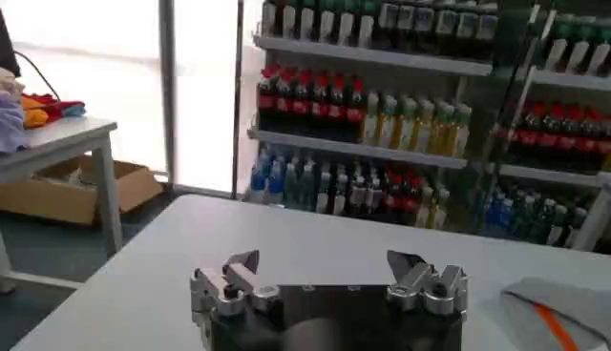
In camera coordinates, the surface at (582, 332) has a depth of 37.1 centimetres.
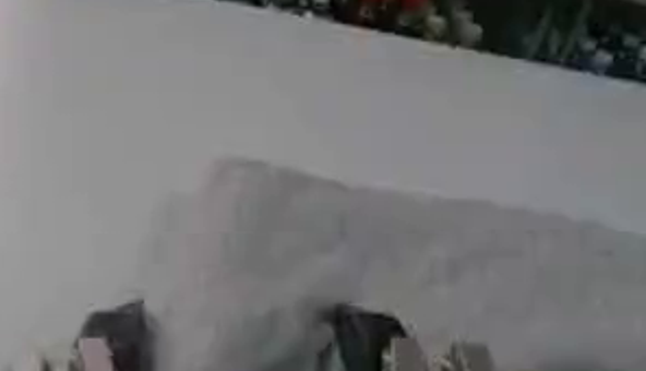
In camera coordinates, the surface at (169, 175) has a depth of 30.5 centimetres.
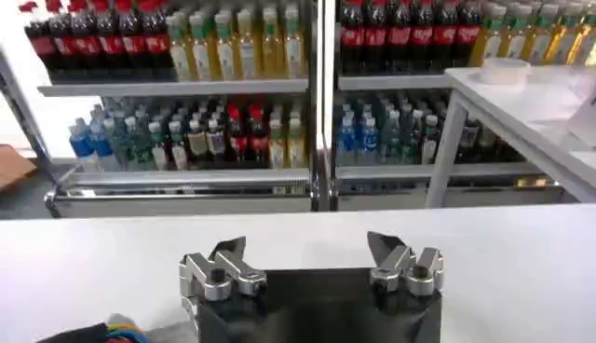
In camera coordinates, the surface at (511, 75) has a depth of 70.9 centimetres.
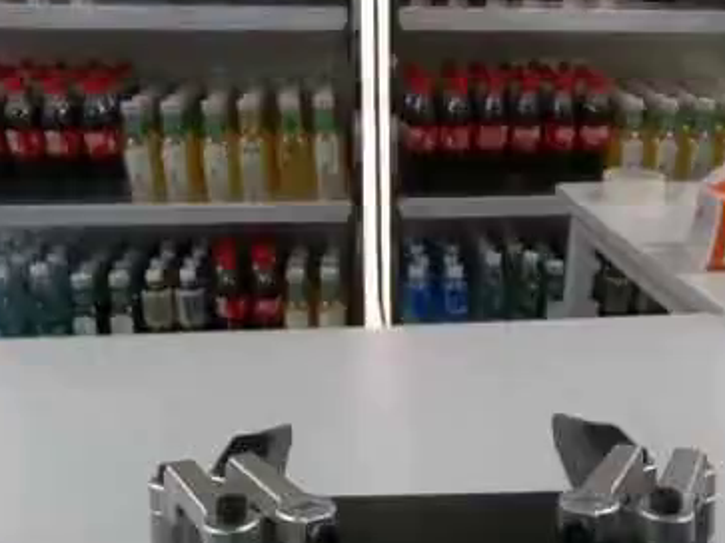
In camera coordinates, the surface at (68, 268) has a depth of 143.8 centimetres.
